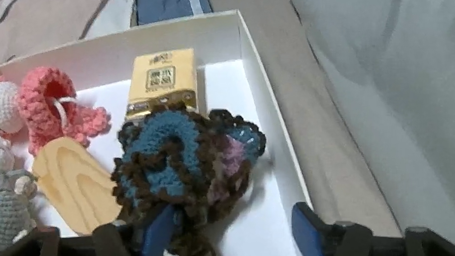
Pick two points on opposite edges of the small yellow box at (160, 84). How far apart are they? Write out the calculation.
True size ≈ 5.1 cm
Opposite edges: (129, 89), (196, 80)
Apparent size = √((196 − 129)² + (89 − 80)²) = 68 px
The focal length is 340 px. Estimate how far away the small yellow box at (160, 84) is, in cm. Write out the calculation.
Distance = focal length × true size ÷ apparent size = 340 × 5.1 ÷ 68 = 25.5 cm
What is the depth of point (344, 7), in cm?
26.2
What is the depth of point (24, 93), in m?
0.209
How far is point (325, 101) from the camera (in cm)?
28.2
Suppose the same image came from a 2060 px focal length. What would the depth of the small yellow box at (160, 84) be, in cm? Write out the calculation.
Distance = focal length × true size ÷ apparent size = 2060 × 5.1 ÷ 68 = 154.5 cm
